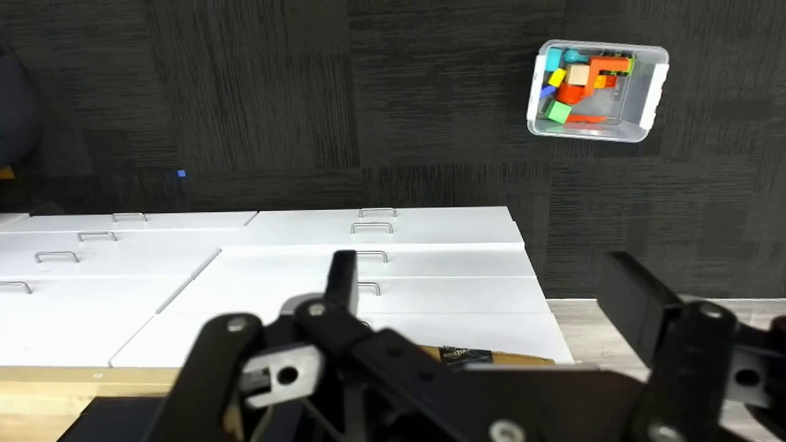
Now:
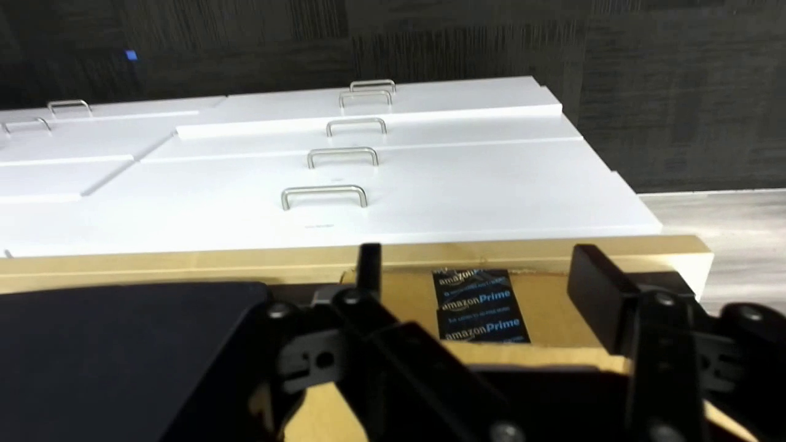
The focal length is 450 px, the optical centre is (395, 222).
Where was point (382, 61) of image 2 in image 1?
[386, 186]
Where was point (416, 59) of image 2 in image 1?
[413, 185]
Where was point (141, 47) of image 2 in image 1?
[190, 168]
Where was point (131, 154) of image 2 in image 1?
[189, 272]
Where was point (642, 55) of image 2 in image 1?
[597, 189]
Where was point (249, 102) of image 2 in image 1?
[277, 220]
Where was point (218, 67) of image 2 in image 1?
[251, 185]
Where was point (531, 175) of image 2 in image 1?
[492, 311]
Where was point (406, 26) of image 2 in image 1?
[406, 160]
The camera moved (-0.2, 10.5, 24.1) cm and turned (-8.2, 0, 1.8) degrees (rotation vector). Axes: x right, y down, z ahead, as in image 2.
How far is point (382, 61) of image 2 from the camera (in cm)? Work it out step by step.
Match in image 1: (386, 186)
Lens distortion: small
Corrected for the turn = (386, 186) rotated by (8.2, 0, -1.8) degrees = (384, 120)
Parallax in y = 120 - 61 = 59 px
Pixels from centre = 120 - 222 = -102 px
Depth = (focal length · move down - pixels from centre · move ahead) / parallax = (450 · 10.5 - (-102) · 24.1) / 59 = (4725 - (-2458.2)) / 59 = 7183.2 / 59 = 121.7 cm
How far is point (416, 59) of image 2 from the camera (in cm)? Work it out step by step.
Match in image 1: (413, 185)
Lens distortion: small
Corrected for the turn = (413, 185) rotated by (8.2, 0, -1.8) degrees = (411, 118)
Parallax in y = 118 - 59 = 59 px
Pixels from centre = 118 - 222 = -104 px
Depth = (focal length · move down - pixels from centre · move ahead) / parallax = (450 · 10.5 - (-104) · 24.1) / 59 = (4725 - (-2506.4)) / 59 = 7231.4 / 59 = 122.6 cm
